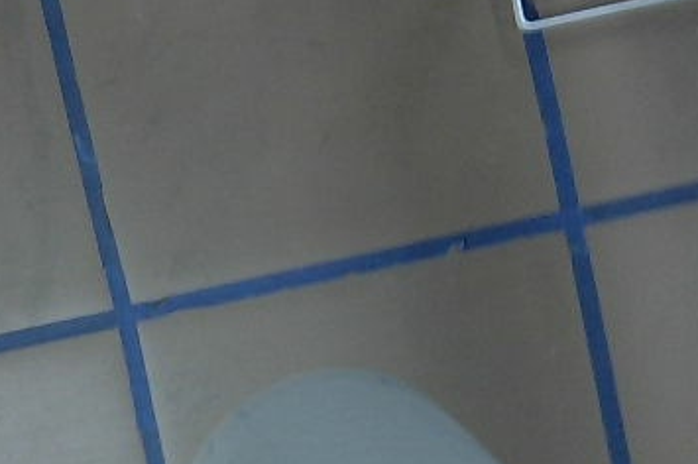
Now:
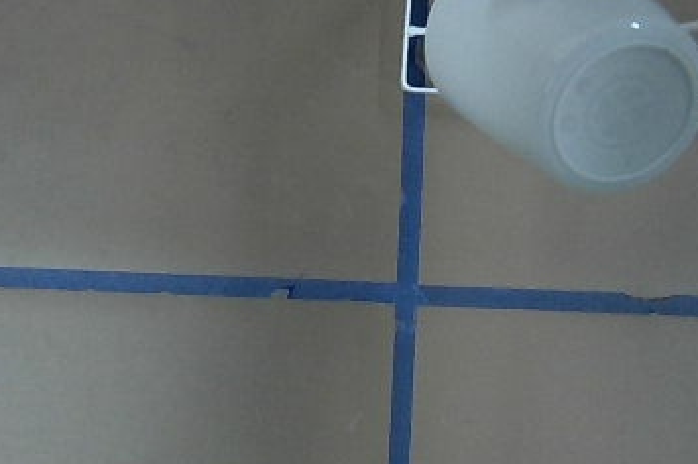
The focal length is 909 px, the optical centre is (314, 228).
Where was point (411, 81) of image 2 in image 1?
[528, 20]
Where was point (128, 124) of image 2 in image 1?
[281, 131]
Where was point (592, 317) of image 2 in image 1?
out of view
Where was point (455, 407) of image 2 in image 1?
[646, 310]
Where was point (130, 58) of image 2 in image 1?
[269, 71]
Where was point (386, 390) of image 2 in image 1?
[577, 310]
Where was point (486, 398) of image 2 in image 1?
[674, 294]
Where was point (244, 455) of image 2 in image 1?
[461, 404]
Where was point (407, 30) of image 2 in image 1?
out of view
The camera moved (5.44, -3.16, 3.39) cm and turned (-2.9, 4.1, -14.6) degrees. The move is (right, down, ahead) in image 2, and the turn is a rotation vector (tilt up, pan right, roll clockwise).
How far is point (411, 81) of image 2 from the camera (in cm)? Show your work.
Same point in image 1: (528, 20)
Lens distortion: small
Without the rotation = (528, 20) rotated by (2.9, -4.1, 14.6) degrees = (514, 28)
Shift in x = 514 − 411 = 103 px
Pixels from centre = 514 − 314 = 200 px
Depth = (focal length × move right − pixels from centre × move ahead) ÷ shift = (909 × 5.44 − 200 × 3.39) ÷ 103 = (4944.96 − 678) ÷ 103 = 4266.96 ÷ 103 = 41.4 cm
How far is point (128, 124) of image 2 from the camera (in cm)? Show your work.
Same point in image 1: (281, 131)
Lens distortion: small
Without the rotation = (281, 131) rotated by (2.9, -4.1, 14.6) degrees = (248, 71)
Shift in x = 248 − 128 = 120 px
Pixels from centre = 248 − 314 = -66 px
Depth = (focal length × move right − pixels from centre × move ahead) ÷ shift = (909 × 5.44 − (-66) × 3.39) ÷ 120 = (4944.96 − (-223.74)) ÷ 120 = 5168.7 ÷ 120 = 43.1 cm
